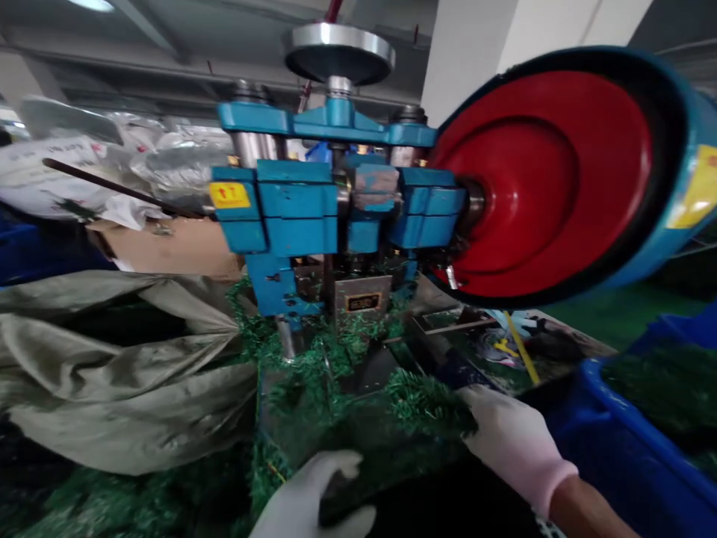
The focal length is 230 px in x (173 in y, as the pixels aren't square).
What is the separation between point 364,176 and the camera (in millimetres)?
193

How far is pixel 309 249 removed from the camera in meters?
0.212

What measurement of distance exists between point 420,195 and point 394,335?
45.8 cm

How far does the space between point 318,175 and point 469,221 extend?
17.3 cm

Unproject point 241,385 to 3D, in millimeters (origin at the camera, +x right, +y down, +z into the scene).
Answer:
(-332, 443, 687)

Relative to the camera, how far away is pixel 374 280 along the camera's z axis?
0.920 ft

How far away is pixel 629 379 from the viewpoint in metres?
0.386

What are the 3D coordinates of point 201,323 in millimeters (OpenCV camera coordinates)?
(-410, 188, 637)

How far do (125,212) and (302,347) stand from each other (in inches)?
40.01

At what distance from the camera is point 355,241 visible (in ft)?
0.833

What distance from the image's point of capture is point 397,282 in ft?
1.140

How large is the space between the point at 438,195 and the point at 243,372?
2.458 feet

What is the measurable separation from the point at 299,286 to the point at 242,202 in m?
0.165

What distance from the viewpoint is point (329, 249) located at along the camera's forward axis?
0.222 m

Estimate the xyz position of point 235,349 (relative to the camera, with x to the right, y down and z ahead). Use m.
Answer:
(-0.320, 0.279, 0.628)

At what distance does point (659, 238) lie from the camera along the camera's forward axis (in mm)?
161

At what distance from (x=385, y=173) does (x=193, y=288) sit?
0.803m

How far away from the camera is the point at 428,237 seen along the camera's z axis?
244 mm

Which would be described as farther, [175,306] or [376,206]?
[175,306]
